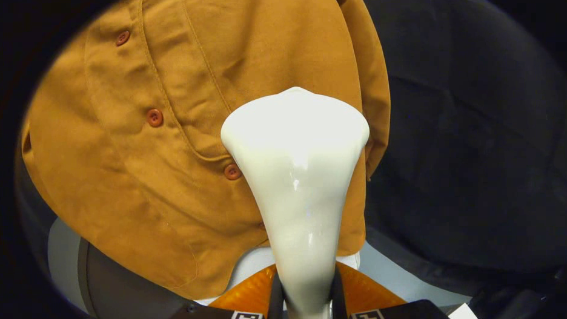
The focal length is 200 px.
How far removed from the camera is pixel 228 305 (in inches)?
2.73

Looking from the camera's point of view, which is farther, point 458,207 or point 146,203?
point 458,207

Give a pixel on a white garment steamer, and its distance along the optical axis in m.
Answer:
(297, 184), 0.105 m

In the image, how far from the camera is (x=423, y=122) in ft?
1.45

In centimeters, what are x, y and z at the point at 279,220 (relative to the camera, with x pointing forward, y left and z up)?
(10.5, 0.3, -3.8)

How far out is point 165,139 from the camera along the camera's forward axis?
0.13 metres

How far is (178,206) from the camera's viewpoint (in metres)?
0.14

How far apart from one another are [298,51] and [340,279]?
182 millimetres

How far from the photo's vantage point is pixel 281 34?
11.9 centimetres

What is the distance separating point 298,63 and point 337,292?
0.578ft

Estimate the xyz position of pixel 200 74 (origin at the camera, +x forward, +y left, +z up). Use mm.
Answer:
(118, 59, 69)

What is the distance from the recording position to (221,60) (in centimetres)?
11.9

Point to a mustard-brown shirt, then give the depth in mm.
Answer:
(182,112), 126 mm

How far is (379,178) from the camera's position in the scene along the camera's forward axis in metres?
0.67

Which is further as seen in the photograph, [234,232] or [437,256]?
[437,256]

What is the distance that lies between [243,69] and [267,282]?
164mm

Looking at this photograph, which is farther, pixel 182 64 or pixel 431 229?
pixel 431 229

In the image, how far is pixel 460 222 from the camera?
38.9 centimetres

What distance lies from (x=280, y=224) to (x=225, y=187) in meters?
0.07
